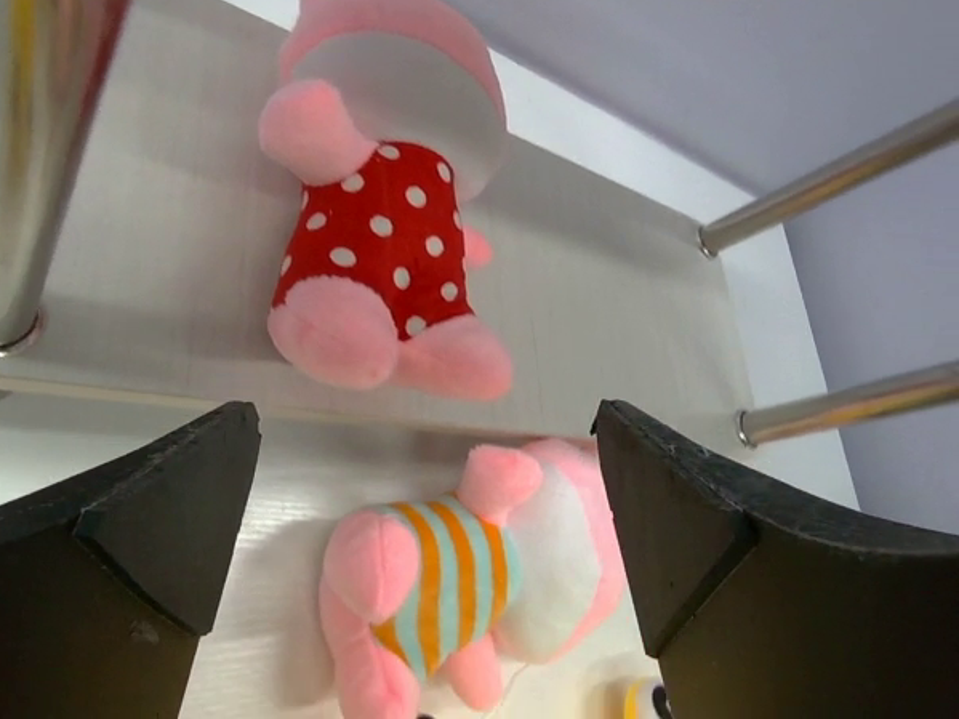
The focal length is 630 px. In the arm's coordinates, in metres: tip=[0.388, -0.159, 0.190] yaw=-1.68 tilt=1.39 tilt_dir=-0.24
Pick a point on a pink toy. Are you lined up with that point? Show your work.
Pink toy: pixel (385, 117)
Where the gripper would land if it went straight down: (257, 498)
Offset right in the picture: about 0.000 m
Offset up in the picture: about 0.121 m
Picture right, in the arm's axes = (cos(yaw), sin(yaw)) = (cos(-1.68), sin(-1.68)) = (-0.109, -0.994)
Picture up, in the arm's axes = (-sin(yaw), cos(yaw)) = (0.994, -0.109)
Move = offset right * picture right + offset up * picture up = 0.000 * (-0.109, -0.994) + 0.121 * (0.994, -0.109) = (0.120, -0.013) m
Goal = tip + move = (0.388, -0.159) + (0.120, -0.013) = (0.508, -0.172) m
Distance to move = sqrt(0.120^2 + (-0.013)^2) = 0.121 m
Lined up (within 0.02 m)? 0.121 >= 0.02, so no
